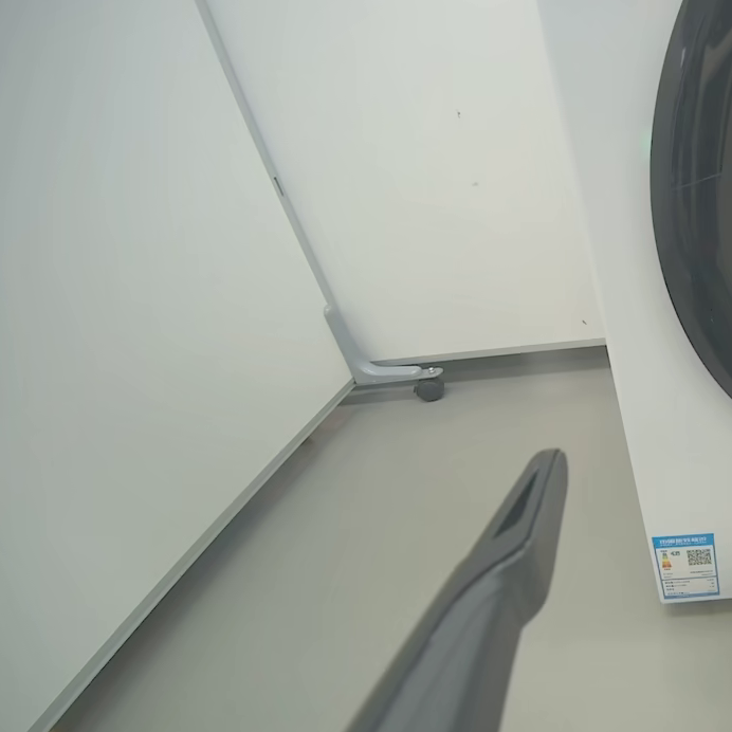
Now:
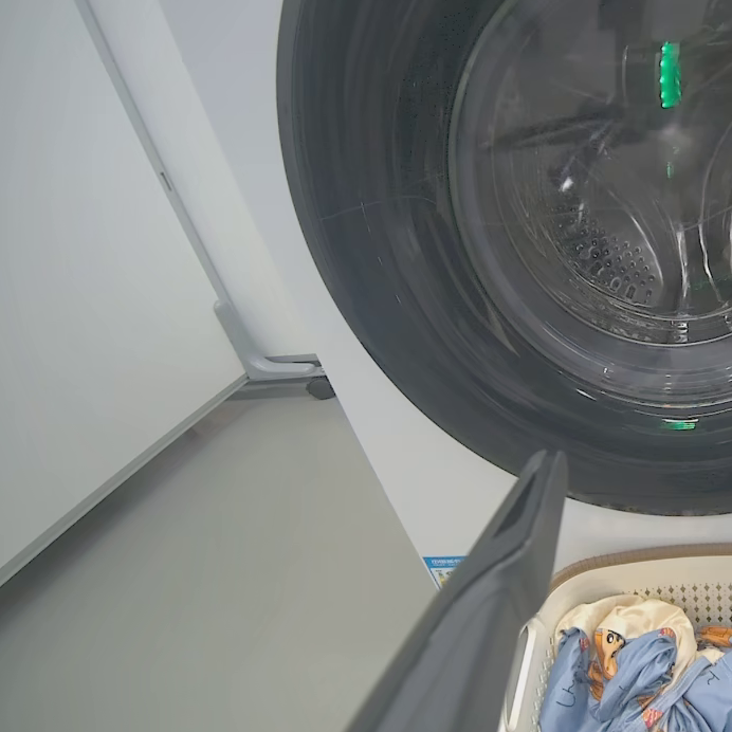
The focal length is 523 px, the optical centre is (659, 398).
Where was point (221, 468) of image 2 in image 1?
[347, 472]
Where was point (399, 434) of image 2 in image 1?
[662, 412]
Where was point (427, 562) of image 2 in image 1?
[655, 542]
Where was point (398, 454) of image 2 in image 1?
[655, 433]
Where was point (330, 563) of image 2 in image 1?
hidden
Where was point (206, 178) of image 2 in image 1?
[322, 181]
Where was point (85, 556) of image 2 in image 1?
[229, 567]
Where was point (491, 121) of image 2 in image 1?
out of view
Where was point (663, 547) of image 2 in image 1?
out of view
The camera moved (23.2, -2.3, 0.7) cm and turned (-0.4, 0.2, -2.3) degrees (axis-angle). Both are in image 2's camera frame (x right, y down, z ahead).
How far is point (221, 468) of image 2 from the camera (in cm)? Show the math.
Same point in image 1: (347, 472)
Lens distortion: too large to triangulate
Estimated depth ≈ 93.9 cm
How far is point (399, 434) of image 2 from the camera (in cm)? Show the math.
Same point in image 1: (662, 412)
Lens distortion: small
Corrected for the turn = (662, 412) rotated by (0.4, -0.2, 2.3) degrees = (660, 408)
Disparity in x = 660 − 399 = 261 px
Pixels from centre = 660 − 659 = 1 px
Depth = (focal length × move right − pixels from centre × move ahead) / disparity = (523 × 23.2 − 1 × 0.7) / 261 = (12133.6 − 0.7) / 261 = 12132.9 / 261 = 46.5 cm
